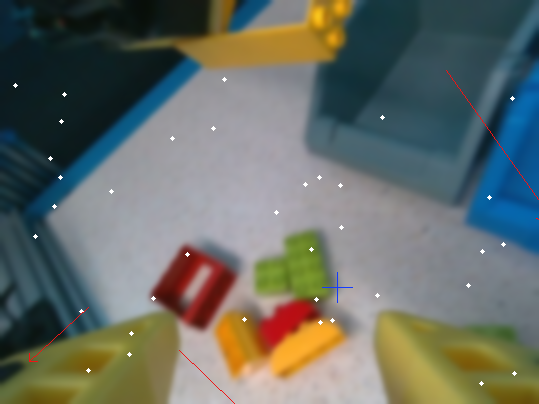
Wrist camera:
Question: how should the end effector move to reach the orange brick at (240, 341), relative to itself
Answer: About 0.03 m to the left, 0.15 m down and 0.13 m forward.

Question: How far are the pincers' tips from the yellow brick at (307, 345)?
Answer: The fingertips are 0.18 m from the yellow brick at (307, 345).

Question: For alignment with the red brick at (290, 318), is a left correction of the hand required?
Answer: No

